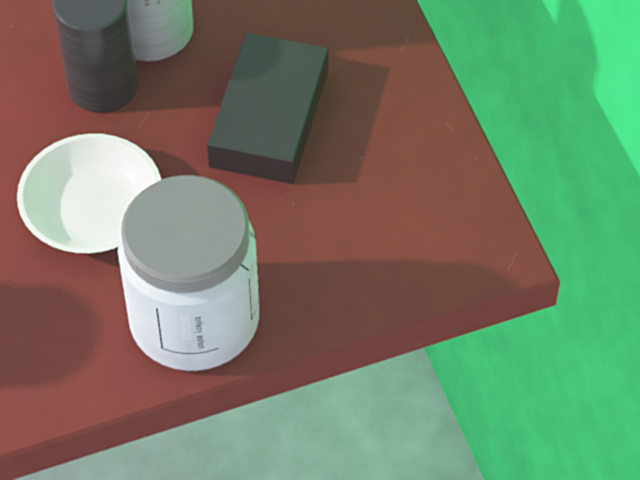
From the viewpoint of this photo, the cylinder at (97, 52) is 114.6 centimeters away.
The estimated depth of the bowl at (83, 191) from the camera is 116.0 centimeters.
The segment joining pixel (46, 159) and the jar at (189, 272) has a length of 17.7 centimeters.
